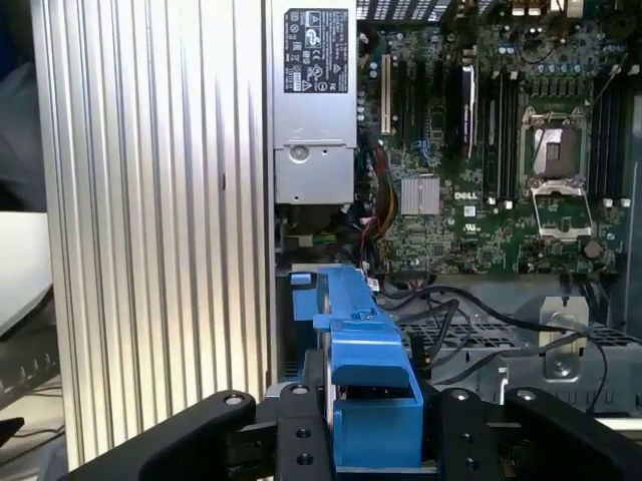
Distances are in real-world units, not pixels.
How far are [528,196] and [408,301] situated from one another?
0.19 metres

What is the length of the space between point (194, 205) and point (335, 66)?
0.27m

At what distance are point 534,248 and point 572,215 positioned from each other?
0.06 meters

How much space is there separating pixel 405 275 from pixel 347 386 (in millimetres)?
376

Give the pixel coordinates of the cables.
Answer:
(486, 309)

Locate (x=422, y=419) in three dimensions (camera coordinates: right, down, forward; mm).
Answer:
(28, 48, 109)

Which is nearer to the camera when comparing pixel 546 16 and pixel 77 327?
pixel 546 16

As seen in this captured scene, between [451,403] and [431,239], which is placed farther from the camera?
[431,239]

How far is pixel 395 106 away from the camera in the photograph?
1.498ft

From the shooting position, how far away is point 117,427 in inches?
20.47

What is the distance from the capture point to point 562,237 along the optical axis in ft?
1.50

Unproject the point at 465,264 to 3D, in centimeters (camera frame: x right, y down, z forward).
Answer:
(17.4, 2.1, 47.5)

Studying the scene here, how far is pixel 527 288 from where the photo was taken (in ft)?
1.60

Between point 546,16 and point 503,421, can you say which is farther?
point 546,16

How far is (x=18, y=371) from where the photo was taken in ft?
1.73

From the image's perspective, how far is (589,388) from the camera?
0.40 m

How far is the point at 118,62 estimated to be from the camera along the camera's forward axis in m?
0.48

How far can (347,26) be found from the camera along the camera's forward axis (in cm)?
30.8
